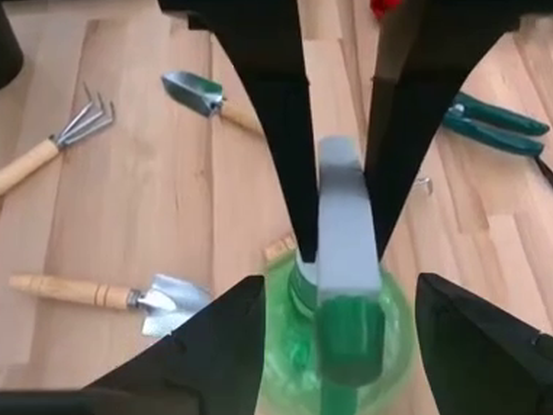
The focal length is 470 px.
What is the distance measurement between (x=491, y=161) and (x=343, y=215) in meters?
0.346

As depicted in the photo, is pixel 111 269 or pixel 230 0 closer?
pixel 230 0

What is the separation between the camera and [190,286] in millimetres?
359

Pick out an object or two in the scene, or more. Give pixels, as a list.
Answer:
- bottle (318,348)

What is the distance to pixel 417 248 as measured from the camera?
0.380m

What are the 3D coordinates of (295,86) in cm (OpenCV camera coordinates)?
(0.5, -2.8, 11.1)

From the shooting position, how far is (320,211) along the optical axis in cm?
12.4

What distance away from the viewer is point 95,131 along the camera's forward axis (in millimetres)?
454

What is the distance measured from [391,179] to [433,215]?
0.291 metres

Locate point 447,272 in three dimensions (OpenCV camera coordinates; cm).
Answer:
(13.7, 5.2, 36.9)

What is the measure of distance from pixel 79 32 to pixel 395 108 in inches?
19.79

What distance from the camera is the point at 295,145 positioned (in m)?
0.117

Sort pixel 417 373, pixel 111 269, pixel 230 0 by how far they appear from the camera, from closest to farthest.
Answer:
pixel 230 0 < pixel 417 373 < pixel 111 269

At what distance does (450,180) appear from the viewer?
409mm

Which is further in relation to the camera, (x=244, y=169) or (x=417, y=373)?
(x=244, y=169)

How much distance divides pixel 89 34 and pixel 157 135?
0.166 metres

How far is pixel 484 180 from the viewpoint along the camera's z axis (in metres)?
0.407

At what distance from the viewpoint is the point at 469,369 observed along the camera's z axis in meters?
0.078
